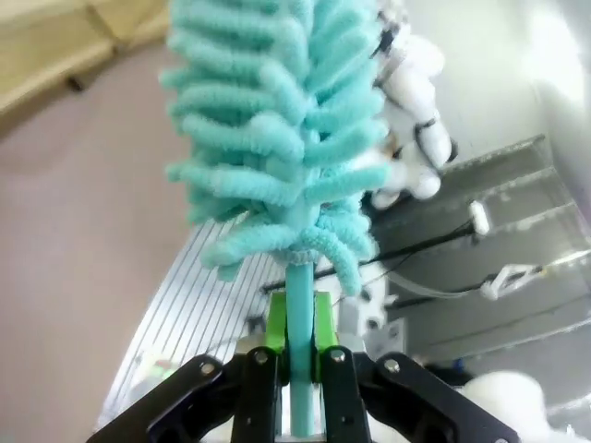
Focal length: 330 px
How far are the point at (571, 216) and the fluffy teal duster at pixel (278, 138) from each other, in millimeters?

About 3764 mm, straight-line.

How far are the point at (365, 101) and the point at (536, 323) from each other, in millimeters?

About 3063 mm, straight-line.

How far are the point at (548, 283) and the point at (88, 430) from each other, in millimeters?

About 3294 mm, straight-line.

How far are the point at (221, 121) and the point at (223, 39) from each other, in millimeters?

About 28 mm, straight-line.

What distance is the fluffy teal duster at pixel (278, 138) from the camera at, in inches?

It's roughly 3.7 in from the lens.

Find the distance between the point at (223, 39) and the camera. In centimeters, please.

Around 9.3 cm.

